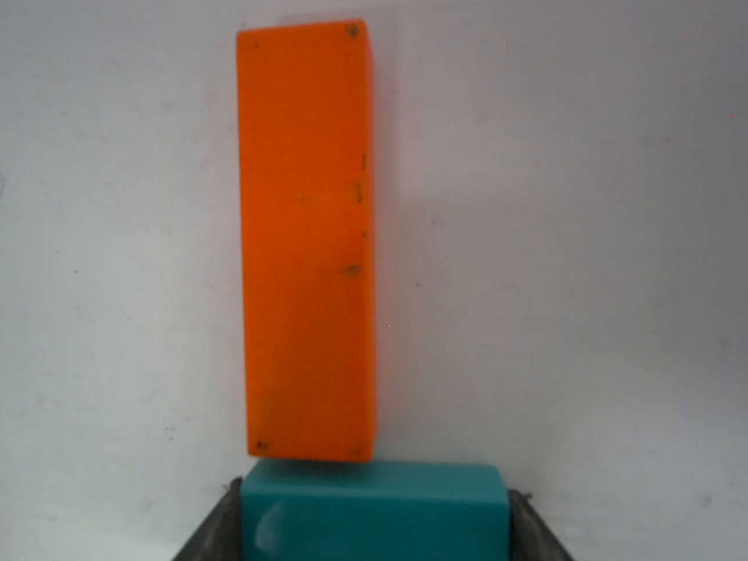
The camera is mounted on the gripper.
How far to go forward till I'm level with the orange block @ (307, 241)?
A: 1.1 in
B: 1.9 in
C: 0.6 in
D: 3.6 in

C

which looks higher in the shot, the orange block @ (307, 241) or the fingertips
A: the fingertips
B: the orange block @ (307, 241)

B

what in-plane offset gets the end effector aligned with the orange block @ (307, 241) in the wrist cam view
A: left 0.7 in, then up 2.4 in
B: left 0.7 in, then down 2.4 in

A

